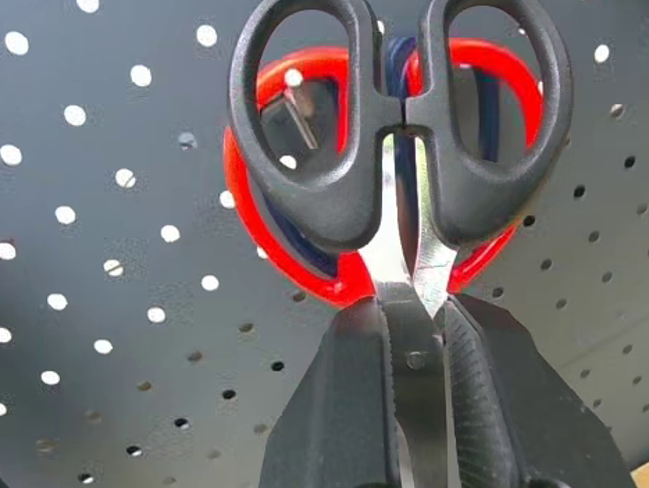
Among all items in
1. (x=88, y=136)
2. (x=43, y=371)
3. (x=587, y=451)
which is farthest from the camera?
(x=43, y=371)

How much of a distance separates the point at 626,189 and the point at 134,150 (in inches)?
7.12

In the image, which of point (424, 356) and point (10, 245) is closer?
point (424, 356)

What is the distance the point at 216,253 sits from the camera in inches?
7.43

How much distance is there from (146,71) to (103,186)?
3.8 cm

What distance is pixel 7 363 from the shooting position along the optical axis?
0.638 feet

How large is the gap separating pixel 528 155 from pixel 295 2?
4.8 centimetres

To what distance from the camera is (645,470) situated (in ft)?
0.960

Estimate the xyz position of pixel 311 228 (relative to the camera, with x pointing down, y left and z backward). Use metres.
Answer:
(-0.002, 0.002, -0.089)

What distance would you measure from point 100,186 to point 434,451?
0.423 ft

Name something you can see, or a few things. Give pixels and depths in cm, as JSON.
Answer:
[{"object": "black-handled scissors", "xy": [400, 109], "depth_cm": 9.0}]

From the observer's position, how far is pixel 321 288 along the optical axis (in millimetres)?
175

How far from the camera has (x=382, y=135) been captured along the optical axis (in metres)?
0.089

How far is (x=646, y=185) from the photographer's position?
0.210m

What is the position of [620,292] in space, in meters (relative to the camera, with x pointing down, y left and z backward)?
(0.022, -0.133, -0.234)

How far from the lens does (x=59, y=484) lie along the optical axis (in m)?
0.224

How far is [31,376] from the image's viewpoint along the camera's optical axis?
198 mm

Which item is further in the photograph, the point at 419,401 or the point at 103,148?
the point at 103,148
